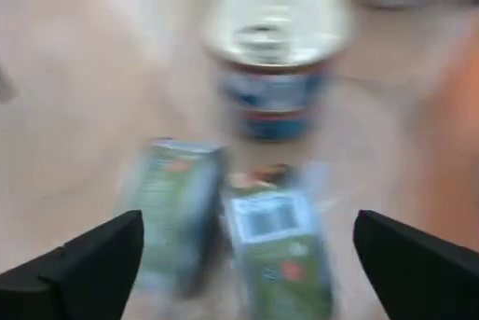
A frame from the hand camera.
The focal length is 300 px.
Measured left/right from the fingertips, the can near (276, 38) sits 2.2 centimeters right.
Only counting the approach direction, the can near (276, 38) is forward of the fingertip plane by 9.0 centimeters.
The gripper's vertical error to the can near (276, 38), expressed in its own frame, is 6.6 centimeters up.
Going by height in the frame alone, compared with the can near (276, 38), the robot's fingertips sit lower.
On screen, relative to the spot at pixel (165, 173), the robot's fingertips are lower.
